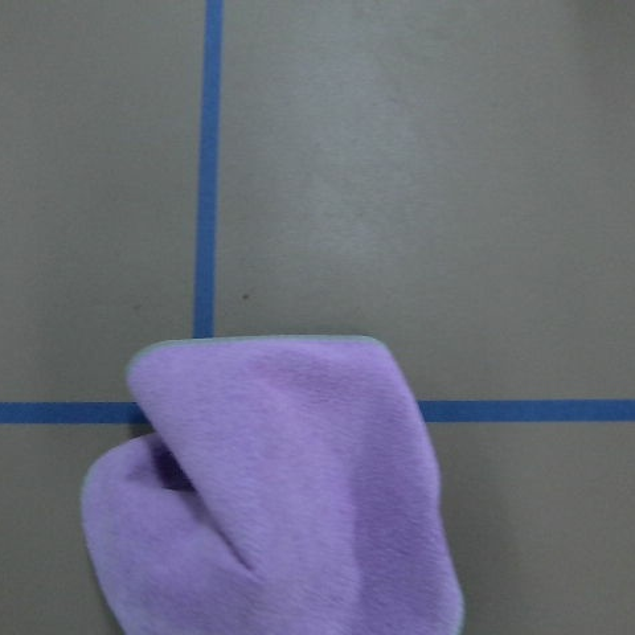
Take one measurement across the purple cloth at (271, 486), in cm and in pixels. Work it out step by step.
True size ~ 14.8 cm
Edges: (85, 486), (438, 486)
Size in the image = 438 - 85 = 353 px
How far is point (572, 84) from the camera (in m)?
0.332
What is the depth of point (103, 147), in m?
0.328
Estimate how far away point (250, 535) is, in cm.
20.0
